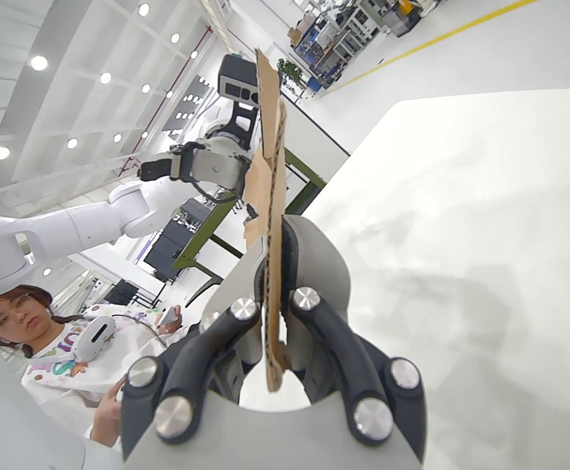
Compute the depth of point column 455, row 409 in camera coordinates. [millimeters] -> 184
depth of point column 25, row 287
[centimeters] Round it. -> 80
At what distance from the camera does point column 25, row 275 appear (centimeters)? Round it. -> 48
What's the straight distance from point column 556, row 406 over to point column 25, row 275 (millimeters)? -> 732
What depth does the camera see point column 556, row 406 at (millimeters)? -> 137
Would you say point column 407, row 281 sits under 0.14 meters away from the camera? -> no
